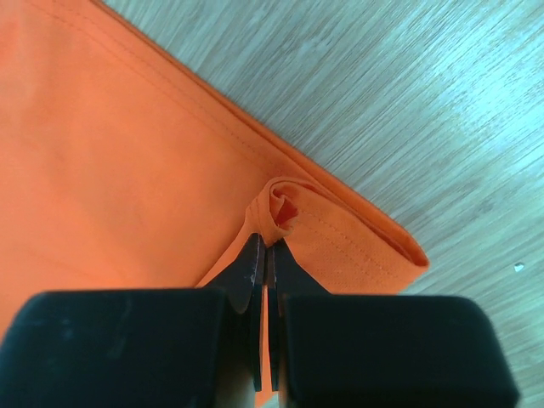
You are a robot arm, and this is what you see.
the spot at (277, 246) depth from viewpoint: 5 inches
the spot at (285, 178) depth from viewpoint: 6 inches
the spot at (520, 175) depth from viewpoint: 5 inches
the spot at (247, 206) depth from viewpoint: 7 inches
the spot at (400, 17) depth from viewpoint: 5 inches
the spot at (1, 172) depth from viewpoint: 8 inches
